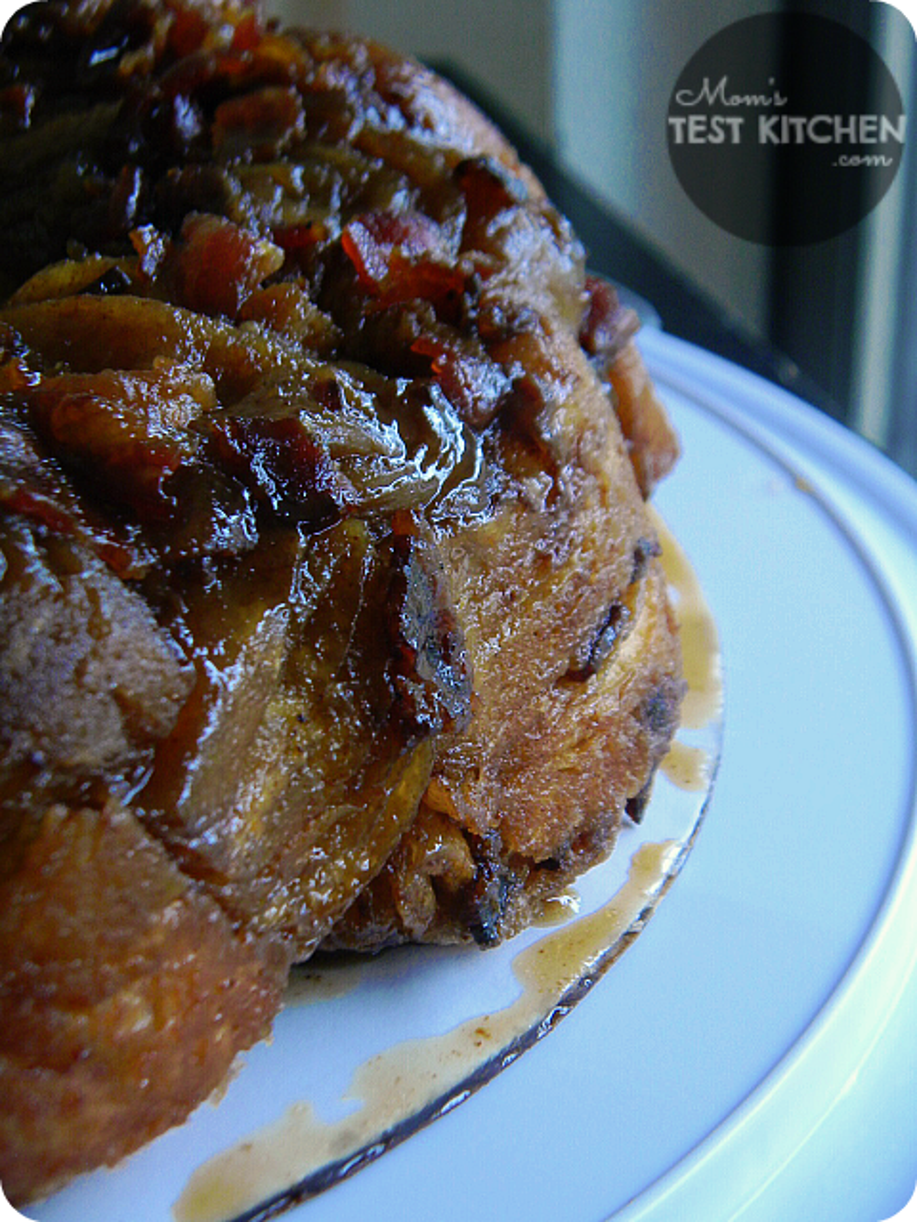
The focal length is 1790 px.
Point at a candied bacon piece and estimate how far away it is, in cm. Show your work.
Position in the image: (123, 426)
Endpoints: (31, 415), (195, 440)
Apparent size = √((195 - 31)² + (440 - 415)²) = 166 px
Actual size ≈ 2.5 cm
Distance from the camera = focal length × actual size / apparent size = 1790 × 2.5 / 166 = 27.0 cm
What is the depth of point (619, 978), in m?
0.30
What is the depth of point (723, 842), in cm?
32.1
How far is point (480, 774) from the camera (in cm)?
29.4
